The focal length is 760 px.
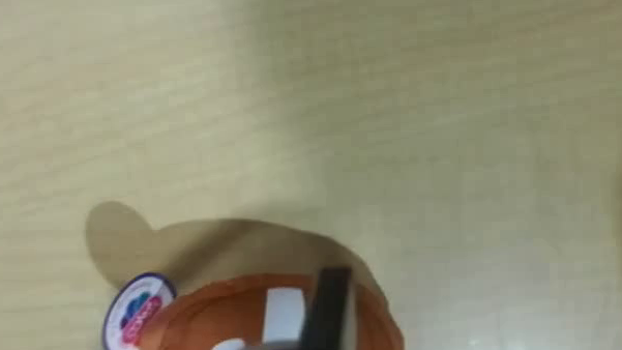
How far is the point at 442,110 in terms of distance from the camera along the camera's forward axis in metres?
0.34

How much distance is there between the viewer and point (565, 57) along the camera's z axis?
0.34 m

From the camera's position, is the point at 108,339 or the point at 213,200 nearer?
the point at 108,339

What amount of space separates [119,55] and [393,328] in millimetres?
164

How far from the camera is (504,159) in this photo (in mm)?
341

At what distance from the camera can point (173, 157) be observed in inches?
13.51

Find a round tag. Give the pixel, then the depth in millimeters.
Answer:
(139, 317), 316 millimeters

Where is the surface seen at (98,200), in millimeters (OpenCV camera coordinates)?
(-90, 12, 346)

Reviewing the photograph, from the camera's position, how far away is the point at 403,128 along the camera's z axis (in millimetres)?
340

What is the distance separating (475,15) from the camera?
1.093 feet

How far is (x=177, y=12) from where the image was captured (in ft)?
1.10

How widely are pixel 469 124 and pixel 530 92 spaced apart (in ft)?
0.10

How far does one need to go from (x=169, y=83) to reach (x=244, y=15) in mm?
43

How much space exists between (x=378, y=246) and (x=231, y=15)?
11.9 centimetres

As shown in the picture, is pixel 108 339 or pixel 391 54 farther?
pixel 391 54

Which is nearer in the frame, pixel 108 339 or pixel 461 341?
pixel 108 339

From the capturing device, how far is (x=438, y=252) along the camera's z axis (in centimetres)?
34.7

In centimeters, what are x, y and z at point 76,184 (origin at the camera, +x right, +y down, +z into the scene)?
(-9.9, 0.5, 34.5)
